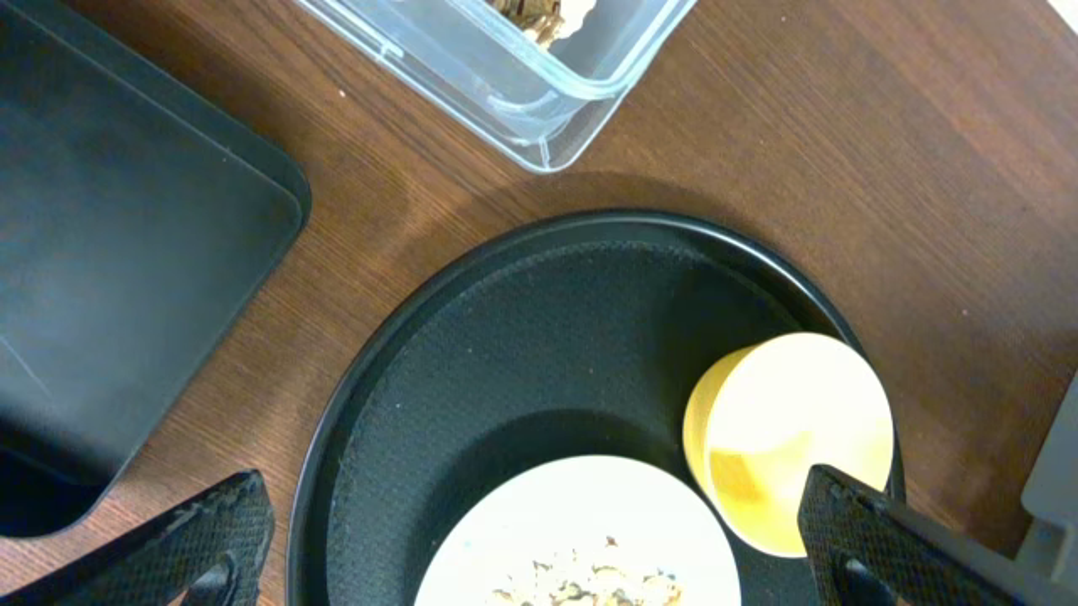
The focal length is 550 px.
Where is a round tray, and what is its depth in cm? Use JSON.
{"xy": [536, 361], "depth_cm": 30.7}
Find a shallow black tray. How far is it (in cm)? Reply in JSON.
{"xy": [155, 202], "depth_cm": 25.9}
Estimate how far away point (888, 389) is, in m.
0.374
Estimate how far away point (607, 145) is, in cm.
32.6
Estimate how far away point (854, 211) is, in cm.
37.2
